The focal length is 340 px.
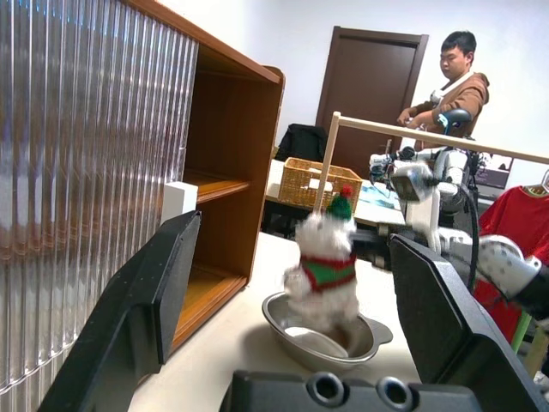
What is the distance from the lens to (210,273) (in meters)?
0.533

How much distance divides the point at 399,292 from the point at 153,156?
220 mm

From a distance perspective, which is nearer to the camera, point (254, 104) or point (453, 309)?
point (453, 309)

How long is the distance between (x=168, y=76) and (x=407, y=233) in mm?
289

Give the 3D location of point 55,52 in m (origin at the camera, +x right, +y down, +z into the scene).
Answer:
(-0.113, -0.080, 0.172)

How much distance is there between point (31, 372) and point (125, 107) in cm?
17.6

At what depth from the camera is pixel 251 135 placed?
478mm

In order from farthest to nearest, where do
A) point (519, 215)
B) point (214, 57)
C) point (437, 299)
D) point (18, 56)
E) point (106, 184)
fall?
1. point (519, 215)
2. point (214, 57)
3. point (106, 184)
4. point (18, 56)
5. point (437, 299)

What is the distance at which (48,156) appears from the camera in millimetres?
182

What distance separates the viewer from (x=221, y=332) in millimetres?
426

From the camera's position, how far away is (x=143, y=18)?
221mm

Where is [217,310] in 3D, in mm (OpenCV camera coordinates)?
(-79, 144, 473)

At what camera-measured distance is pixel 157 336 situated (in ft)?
0.244

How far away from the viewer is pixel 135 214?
257mm

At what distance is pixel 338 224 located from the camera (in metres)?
0.358

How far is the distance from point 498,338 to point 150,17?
256 millimetres

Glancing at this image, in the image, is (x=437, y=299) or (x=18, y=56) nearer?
(x=437, y=299)

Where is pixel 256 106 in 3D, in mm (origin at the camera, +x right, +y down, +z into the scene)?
(-24, -139, 466)

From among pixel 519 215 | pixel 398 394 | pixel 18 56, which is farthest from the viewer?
pixel 519 215

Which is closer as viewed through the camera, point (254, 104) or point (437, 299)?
point (437, 299)

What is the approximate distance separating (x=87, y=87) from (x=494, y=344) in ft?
0.729

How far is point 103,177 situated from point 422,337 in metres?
0.208

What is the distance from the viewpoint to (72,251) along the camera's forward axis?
0.210m
